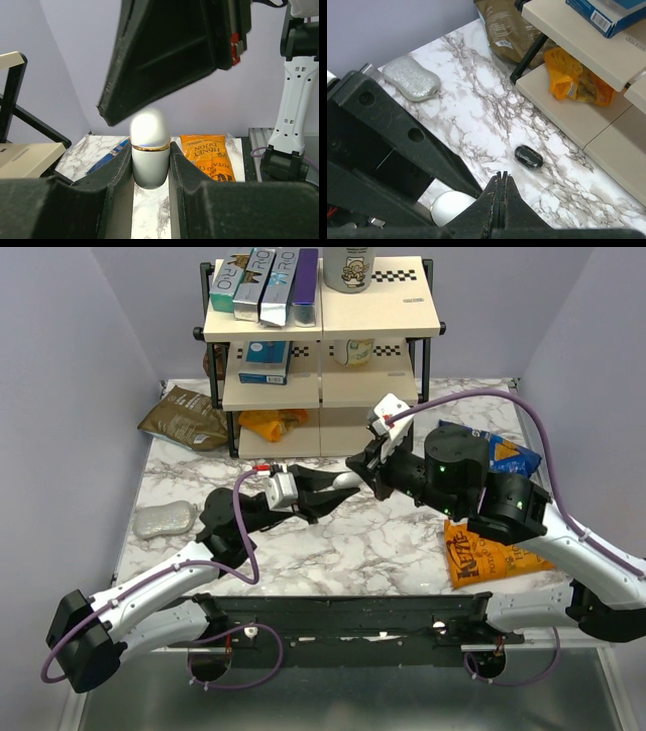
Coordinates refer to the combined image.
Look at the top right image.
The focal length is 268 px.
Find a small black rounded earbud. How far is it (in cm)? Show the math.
Position in the image: (529, 157)
Edge pixels: (516, 149), (541, 166)
Apparent size = sqrt((541 - 516)^2 + (166 - 149)^2) = 30 px
True size ≈ 6.5 cm
Distance from the camera = focal length * true size / apparent size = 268 * 6.5 / 30 = 58.1 cm
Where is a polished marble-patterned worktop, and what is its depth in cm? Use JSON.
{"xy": [478, 96], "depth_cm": 66.0}
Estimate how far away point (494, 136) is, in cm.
61.2
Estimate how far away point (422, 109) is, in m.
0.637
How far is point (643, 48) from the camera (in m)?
0.440
